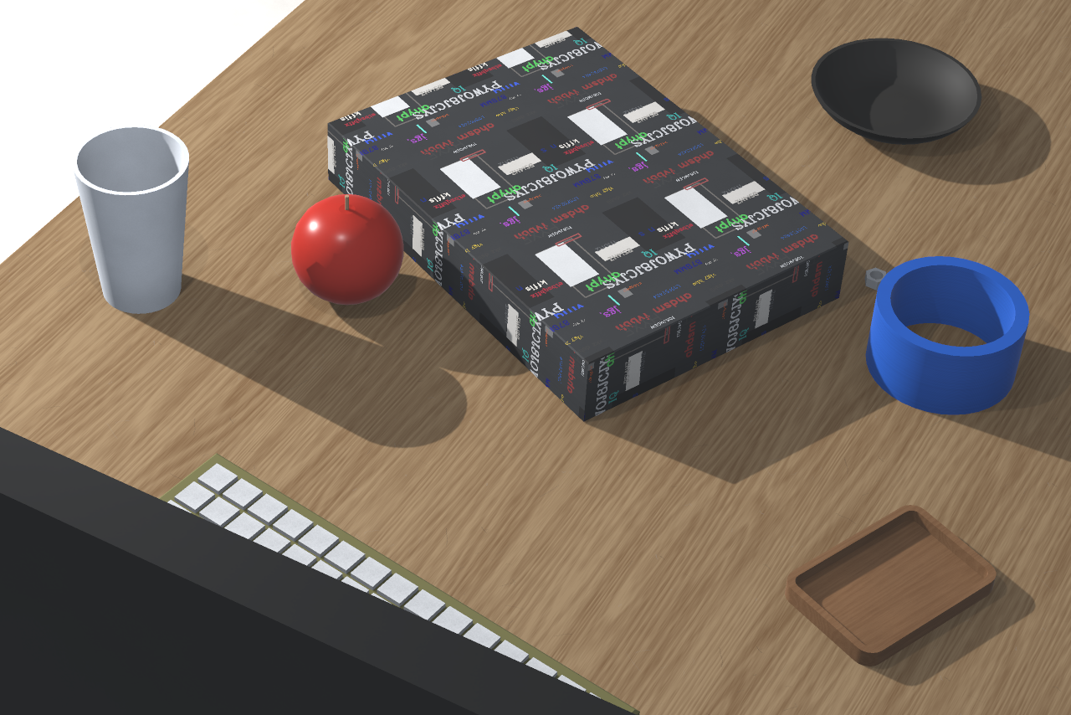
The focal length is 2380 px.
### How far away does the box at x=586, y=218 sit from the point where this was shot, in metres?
about 1.49 m

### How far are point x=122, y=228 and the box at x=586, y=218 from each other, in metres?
about 0.29 m

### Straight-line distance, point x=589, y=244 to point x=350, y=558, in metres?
about 0.28 m

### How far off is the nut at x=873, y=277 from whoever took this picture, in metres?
about 1.54 m

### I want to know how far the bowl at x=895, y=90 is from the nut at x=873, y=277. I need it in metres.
about 0.21 m

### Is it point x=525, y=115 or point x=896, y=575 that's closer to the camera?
point x=896, y=575

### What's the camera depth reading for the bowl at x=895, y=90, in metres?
about 1.69 m

